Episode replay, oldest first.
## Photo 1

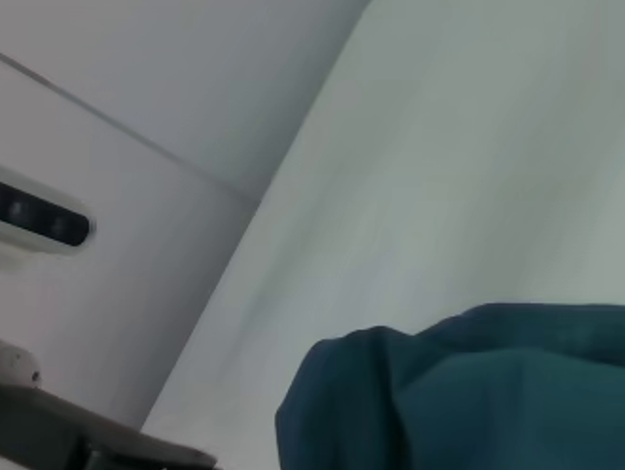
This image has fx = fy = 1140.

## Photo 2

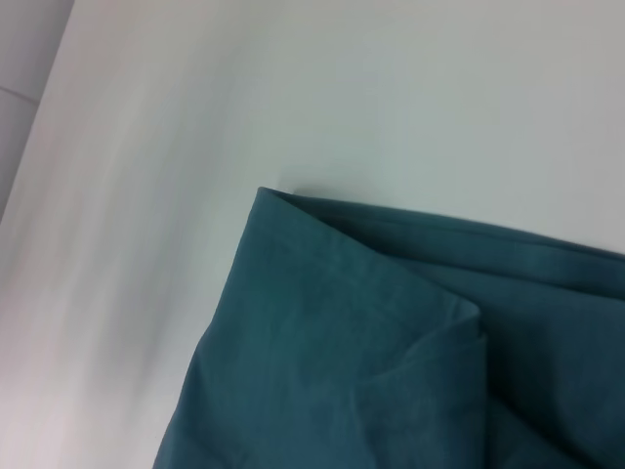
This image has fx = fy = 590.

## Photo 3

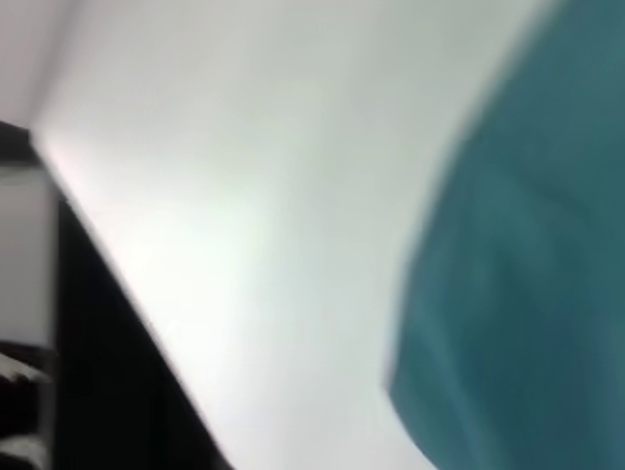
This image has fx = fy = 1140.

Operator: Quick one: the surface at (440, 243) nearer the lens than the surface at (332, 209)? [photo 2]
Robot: yes
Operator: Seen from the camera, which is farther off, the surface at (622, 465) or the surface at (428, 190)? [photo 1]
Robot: the surface at (428, 190)
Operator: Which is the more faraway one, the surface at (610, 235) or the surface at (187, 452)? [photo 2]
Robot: the surface at (187, 452)
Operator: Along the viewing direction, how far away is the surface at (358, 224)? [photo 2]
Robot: 312 mm
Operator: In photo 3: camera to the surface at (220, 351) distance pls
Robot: 589 mm
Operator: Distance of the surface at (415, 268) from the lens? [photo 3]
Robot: 456 mm
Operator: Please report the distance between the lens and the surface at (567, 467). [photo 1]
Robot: 415 mm
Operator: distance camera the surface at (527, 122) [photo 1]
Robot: 621 mm
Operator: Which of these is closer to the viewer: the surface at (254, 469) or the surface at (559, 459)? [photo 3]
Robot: the surface at (559, 459)
